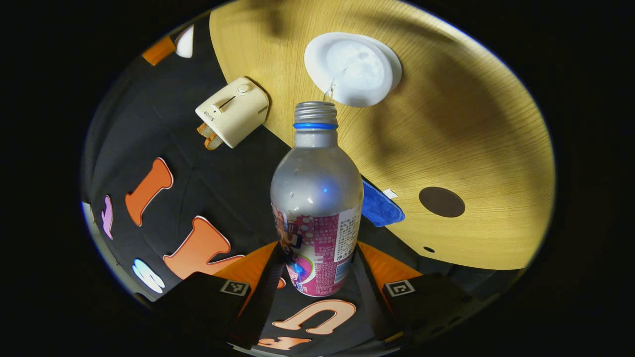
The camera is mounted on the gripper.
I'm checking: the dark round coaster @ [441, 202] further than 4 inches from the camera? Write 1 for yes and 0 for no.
1
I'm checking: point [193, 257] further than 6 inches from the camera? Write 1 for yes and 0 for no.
1
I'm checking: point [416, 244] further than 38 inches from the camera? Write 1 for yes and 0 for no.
0
